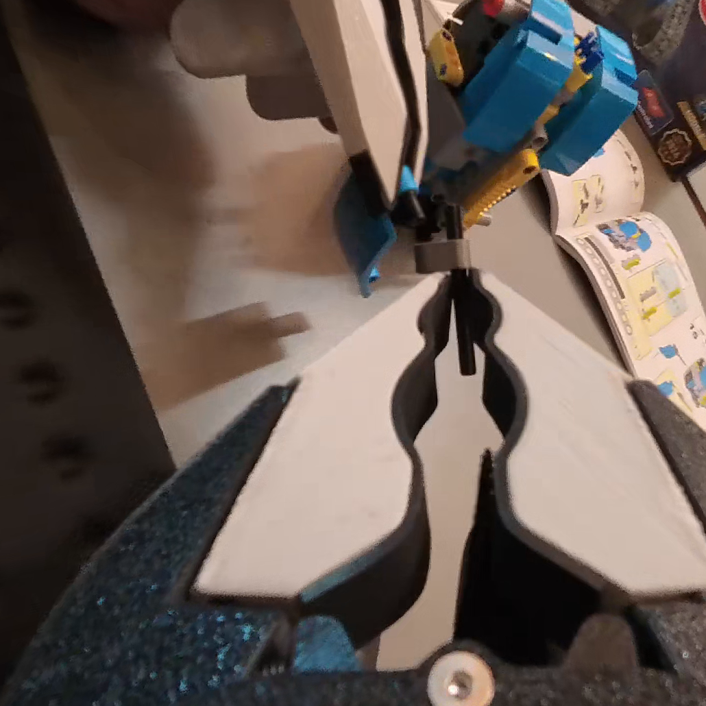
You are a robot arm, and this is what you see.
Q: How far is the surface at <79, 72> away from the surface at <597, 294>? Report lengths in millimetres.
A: Close to 286 millimetres.
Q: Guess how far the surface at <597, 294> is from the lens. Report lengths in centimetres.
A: Somewhere near 33.3 centimetres.
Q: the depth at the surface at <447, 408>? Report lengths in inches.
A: Looks like 9.7 inches.
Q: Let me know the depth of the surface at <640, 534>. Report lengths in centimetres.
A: The depth is 6.4 centimetres.
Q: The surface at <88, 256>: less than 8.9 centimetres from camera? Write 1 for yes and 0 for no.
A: 0
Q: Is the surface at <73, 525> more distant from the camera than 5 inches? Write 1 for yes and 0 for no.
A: 1
